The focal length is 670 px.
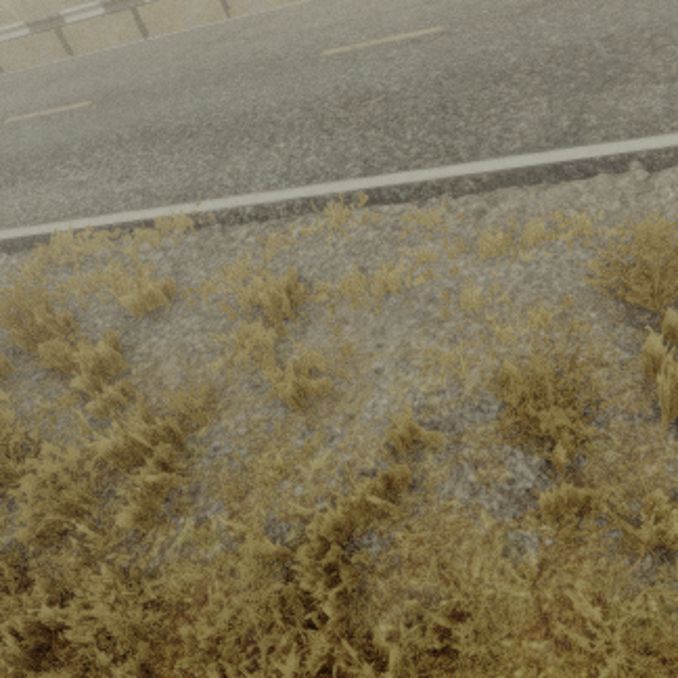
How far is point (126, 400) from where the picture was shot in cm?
526

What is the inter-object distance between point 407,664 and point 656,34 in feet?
21.5

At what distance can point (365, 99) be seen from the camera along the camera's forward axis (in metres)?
7.71

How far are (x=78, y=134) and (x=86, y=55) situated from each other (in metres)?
5.51

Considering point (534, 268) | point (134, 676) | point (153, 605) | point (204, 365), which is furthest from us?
point (204, 365)

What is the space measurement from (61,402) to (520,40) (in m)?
6.26

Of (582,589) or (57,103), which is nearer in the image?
(582,589)

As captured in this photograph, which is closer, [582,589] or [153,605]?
[582,589]

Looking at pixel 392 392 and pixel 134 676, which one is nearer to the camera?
pixel 134 676

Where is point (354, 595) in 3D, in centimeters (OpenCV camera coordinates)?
(10, 136, 371)

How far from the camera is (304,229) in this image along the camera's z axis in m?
6.20

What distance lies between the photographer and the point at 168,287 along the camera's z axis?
20.2 ft

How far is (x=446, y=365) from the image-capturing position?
14.8 ft

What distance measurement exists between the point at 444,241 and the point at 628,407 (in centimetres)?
215

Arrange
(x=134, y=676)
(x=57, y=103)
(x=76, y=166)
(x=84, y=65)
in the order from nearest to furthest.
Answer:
(x=134, y=676), (x=76, y=166), (x=57, y=103), (x=84, y=65)

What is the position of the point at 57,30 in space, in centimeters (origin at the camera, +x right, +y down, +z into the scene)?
(-615, -685, 1470)

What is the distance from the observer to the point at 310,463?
4.21 meters

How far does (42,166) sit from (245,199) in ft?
13.3

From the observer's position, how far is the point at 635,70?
628 cm

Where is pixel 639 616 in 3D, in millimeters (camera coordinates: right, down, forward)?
(1352, 1227, 3010)

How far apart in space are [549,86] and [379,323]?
11.3 feet

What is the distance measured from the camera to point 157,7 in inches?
604

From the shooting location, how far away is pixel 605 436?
375cm
